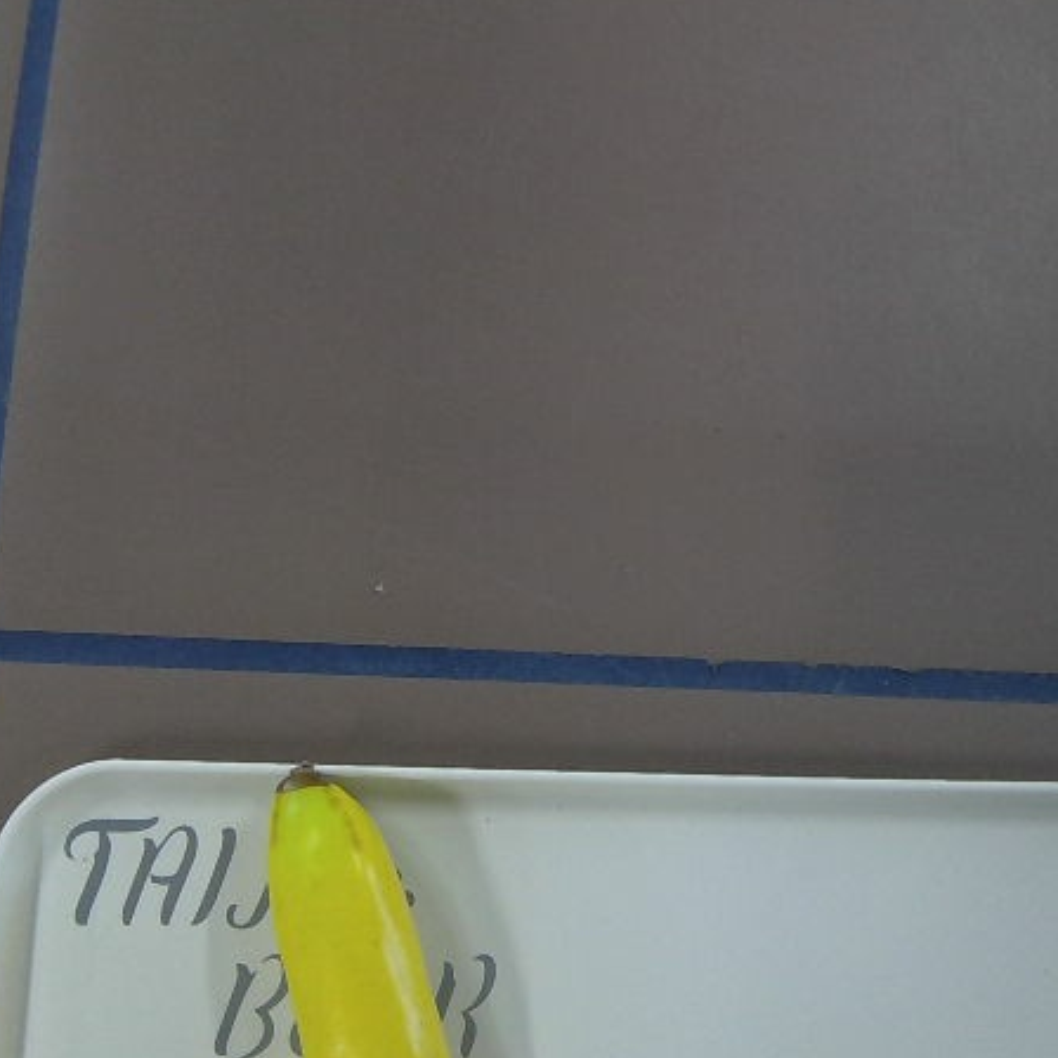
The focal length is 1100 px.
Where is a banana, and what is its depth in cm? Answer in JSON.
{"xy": [350, 952], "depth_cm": 29.5}
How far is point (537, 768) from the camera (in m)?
0.344
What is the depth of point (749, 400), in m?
0.372
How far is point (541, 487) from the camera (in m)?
0.361
